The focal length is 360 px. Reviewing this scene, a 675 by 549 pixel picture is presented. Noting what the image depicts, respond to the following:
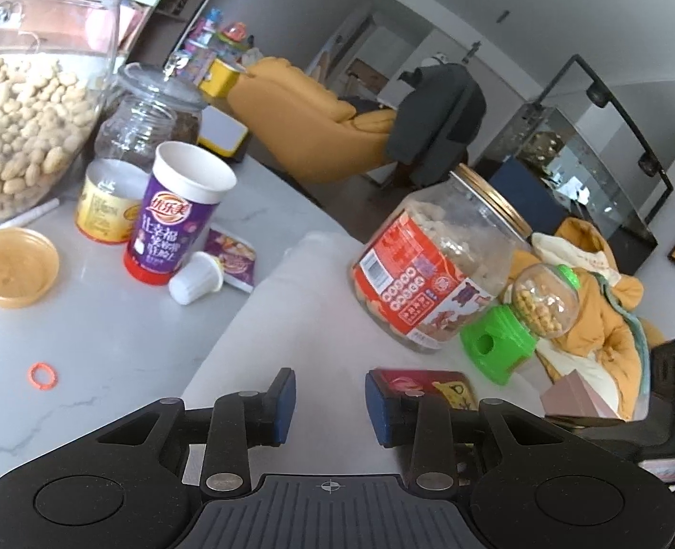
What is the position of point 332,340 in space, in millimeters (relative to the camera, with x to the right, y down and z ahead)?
(-3, 43, 230)

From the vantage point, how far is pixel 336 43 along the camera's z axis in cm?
421.1

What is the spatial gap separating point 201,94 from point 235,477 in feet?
1.57

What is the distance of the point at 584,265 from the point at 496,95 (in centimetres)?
375.7

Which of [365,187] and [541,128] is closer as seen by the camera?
[541,128]

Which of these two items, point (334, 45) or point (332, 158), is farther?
point (334, 45)

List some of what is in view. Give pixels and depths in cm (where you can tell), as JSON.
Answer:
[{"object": "yellow lid", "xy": [14, 268]}, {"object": "purple cup", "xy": [176, 221], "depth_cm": 28.2}, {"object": "peanut jar", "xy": [9, 111]}, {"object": "pink box", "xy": [576, 399], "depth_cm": 36.4}]

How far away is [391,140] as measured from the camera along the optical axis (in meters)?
1.22

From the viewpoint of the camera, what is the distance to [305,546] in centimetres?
4.3

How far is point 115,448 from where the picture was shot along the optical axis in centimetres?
6.0

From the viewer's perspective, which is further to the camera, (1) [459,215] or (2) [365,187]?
(2) [365,187]

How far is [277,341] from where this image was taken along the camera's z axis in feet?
0.64

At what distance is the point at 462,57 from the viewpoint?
398.5 centimetres

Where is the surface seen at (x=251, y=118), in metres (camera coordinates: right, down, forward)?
(-0.350, -0.646, 1.349)

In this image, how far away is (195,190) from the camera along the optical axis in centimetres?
27.0

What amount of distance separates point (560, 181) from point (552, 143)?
0.616 feet

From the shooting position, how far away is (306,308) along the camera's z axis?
23.9 centimetres

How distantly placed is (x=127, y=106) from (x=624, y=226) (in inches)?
86.96
